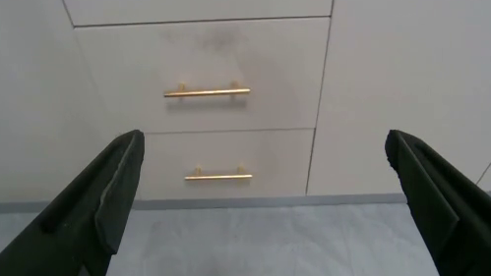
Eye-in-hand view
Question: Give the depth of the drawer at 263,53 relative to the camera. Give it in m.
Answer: It's roughly 0.513 meters from the lens.

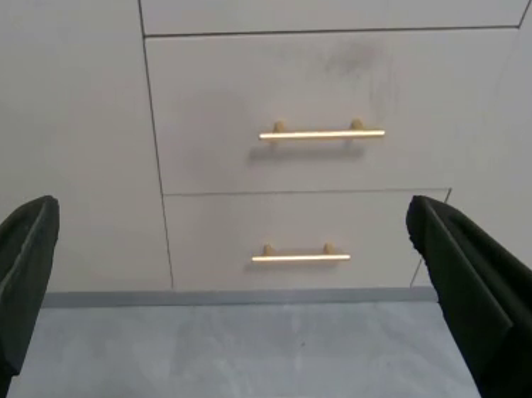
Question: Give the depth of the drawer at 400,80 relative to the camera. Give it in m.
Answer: It's roughly 0.521 meters from the lens.

